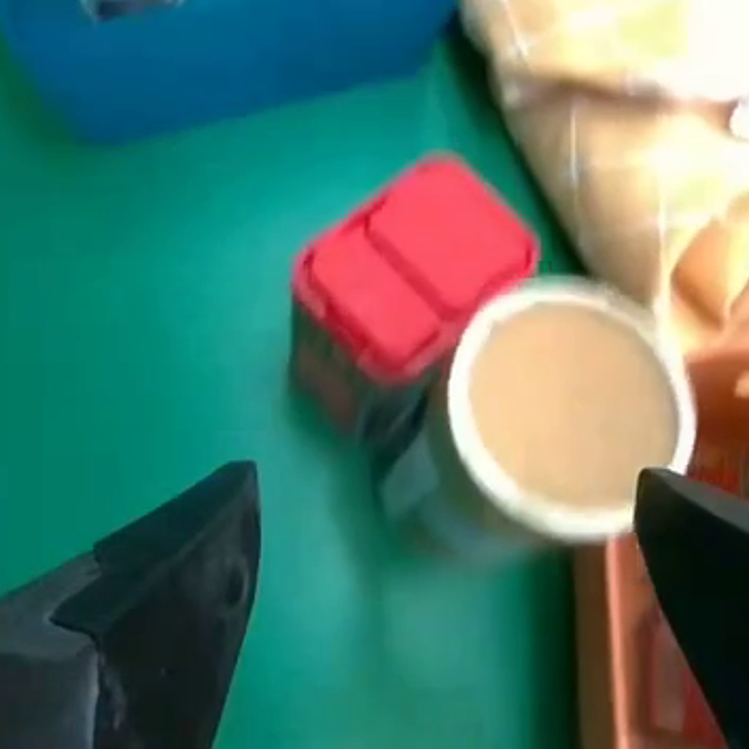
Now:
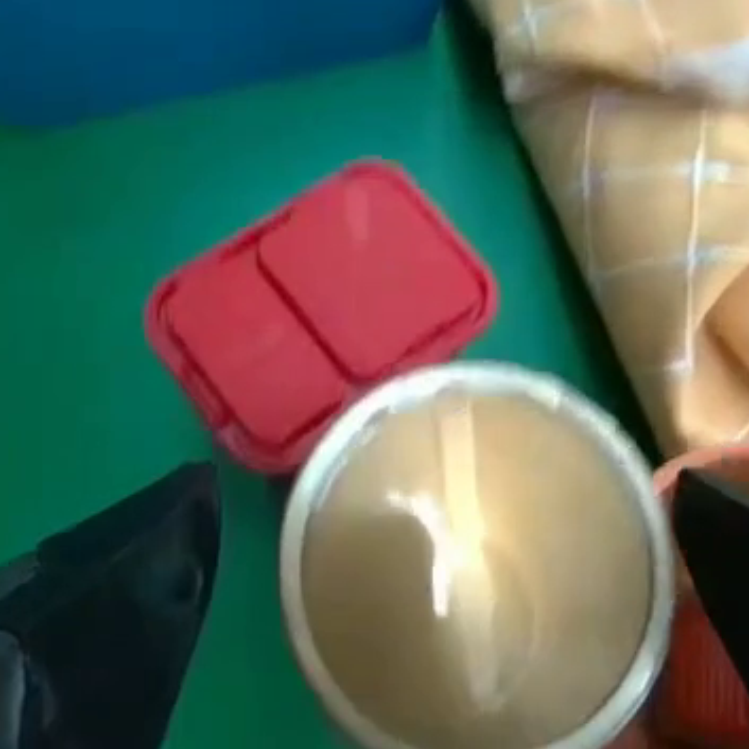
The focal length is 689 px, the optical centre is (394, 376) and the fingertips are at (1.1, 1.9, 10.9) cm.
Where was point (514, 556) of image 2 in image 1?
[586, 421]
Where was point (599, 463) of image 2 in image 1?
[640, 350]
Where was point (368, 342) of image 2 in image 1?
[455, 285]
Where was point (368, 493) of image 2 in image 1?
[488, 374]
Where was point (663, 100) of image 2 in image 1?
[625, 105]
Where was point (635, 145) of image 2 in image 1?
[608, 140]
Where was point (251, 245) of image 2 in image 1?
[362, 222]
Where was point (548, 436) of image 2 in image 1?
[604, 334]
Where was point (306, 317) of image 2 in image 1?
[409, 271]
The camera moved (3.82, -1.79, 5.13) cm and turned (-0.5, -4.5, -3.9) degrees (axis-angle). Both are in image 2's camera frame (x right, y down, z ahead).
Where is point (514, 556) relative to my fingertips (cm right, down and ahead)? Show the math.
Same point in image 1: (586, 421)
Lens distortion: small
With the camera's turn undone = (586, 421) rotated by (0.5, 4.5, 3.9) degrees = (642, 431)
Shift in x = 642 - 514 = 128 px
Pixels from centre = 642 - 394 = 248 px
Depth = (focal length * move right - pixels from centre * move ahead) / shift = (689 * 3.82 - 248 * 5.13) / 128 = (2631.98 - 1272.24) / 128 = 1359.74 / 128 = 10.6 cm
Right of the camera = (x - centre x) * depth / focal length = (514 - 394) * 10.6 / 689 = 1.8 cm
Down from the camera = (y - centre y) * depth / focal length = (556 - 376) * 10.6 / 689 = 2.8 cm
From the fingertips = (right, down, depth) - fingertips = (1.8, 2.8, 10.6) - (1.1, 1.9, 10.9) = (0.7, 0.9, -0.3) cm
Would closing now pinch that exact spot? yes
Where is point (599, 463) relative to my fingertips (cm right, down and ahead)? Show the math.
Same point in image 1: (640, 350)
Lens distortion: small
With the camera's turn undone = (640, 350) rotated by (0.5, 4.5, 3.9) degrees = (704, 362)
Shift in x = 704 - 599 = 105 px
Pixels from centre = 704 - 394 = 310 px
Depth = (focal length * move right - pixels from centre * move ahead) / shift = (689 * 3.82 - 310 * 5.13) / 105 = (2631.98 - 1590.3) / 105 = 1041.68 / 105 = 9.9 cm
Right of the camera = (x - centre x) * depth / focal length = (599 - 394) * 9.9 / 689 = 2.9 cm
Down from the camera = (y - centre y) * depth / focal length = (463 - 376) * 9.9 / 689 = 1.3 cm
From the fingertips = (right, down, depth) - fingertips = (2.9, 1.3, 9.9) - (1.1, 1.9, 10.9) = (1.8, -0.6, -1.0) cm
Would closing now pinch that exact spot? yes
